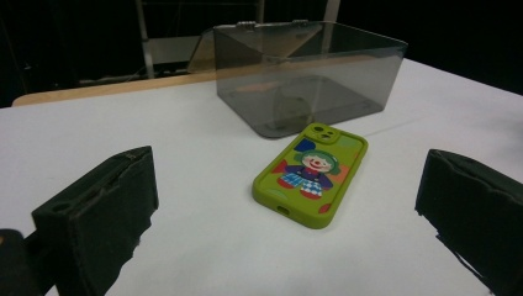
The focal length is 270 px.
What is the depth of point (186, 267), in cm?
18.4
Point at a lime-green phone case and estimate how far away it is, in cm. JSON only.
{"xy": [300, 185], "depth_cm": 24.4}
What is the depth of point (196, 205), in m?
0.231
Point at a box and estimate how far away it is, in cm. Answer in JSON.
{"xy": [306, 72], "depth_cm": 29.3}
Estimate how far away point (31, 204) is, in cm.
21.9
